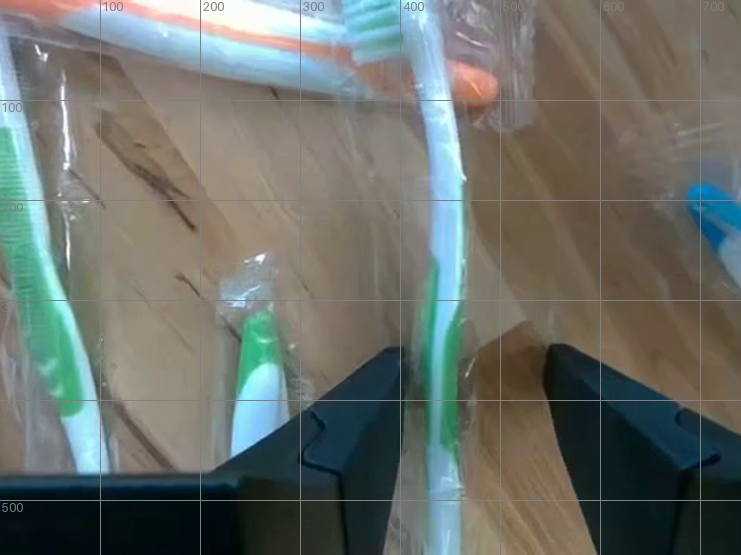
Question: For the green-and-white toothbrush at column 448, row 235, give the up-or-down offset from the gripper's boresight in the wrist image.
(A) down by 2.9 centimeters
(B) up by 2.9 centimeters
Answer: B

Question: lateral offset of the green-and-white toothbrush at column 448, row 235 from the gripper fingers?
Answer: Left by 0.9 centimeters.

